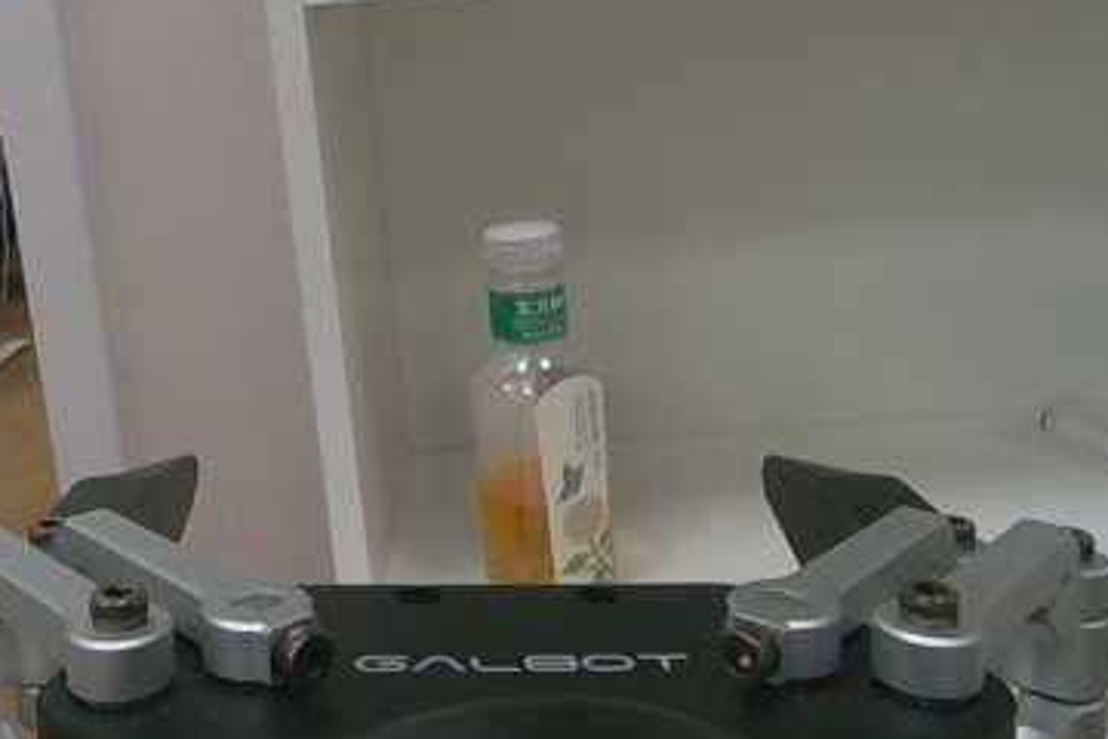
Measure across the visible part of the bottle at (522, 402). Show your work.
Physical size ≈ 6.8 cm
Endpoints: (471, 406), (600, 398)
Size in pixels = √((600 − 471)² + (406 − 398)²) = 129 px
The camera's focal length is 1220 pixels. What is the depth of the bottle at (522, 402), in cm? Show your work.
Distance from the camera = focal length × physical size ÷ size in pixels = 1220 × 6.8 ÷ 129 = 64.3 cm
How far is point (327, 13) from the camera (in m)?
0.665
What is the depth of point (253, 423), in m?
0.890
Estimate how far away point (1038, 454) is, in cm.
77.3
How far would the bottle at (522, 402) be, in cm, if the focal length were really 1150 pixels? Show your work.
Distance from the camera = focal length × physical size ÷ size in pixels = 1150 × 6.8 ÷ 129 = 60.6 cm
